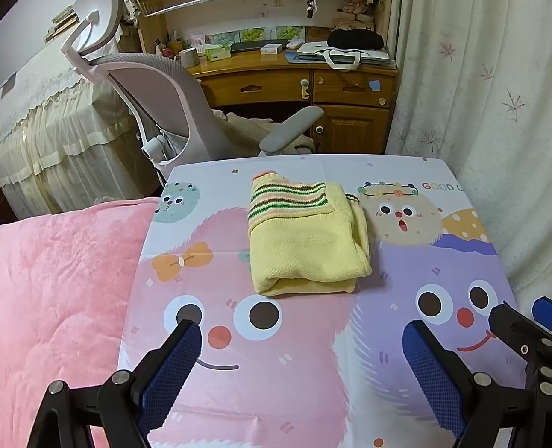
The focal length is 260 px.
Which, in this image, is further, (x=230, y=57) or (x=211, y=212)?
(x=230, y=57)

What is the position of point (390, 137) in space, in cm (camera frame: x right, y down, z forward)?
(52.2, -41.7, 110.3)

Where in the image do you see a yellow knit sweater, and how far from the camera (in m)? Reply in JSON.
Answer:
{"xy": [307, 239], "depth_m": 0.344}

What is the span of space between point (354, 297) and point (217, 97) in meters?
1.016

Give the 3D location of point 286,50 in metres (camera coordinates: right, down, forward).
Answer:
(0.029, -0.850, 1.077)

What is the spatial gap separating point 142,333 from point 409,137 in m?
1.053

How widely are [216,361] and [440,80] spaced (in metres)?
0.967

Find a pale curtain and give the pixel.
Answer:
(535, 133)

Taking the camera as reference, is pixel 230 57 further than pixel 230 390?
Yes

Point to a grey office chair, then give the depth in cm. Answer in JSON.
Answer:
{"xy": [164, 103], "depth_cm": 53.9}

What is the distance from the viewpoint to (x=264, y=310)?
1.171ft

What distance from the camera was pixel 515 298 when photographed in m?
0.313

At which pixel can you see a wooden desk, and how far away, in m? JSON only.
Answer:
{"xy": [300, 86], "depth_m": 0.975}

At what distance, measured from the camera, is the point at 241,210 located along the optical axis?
487 millimetres

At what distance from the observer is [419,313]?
32.6cm

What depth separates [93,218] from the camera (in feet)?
2.309

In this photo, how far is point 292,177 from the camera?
536mm

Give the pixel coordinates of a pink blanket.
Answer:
[44, 286]

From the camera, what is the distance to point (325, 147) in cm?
117.6

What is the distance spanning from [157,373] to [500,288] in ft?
1.657

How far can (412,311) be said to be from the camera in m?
0.329

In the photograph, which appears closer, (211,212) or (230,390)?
(230,390)

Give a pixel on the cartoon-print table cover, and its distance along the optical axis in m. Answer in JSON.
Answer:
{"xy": [300, 389], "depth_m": 0.280}
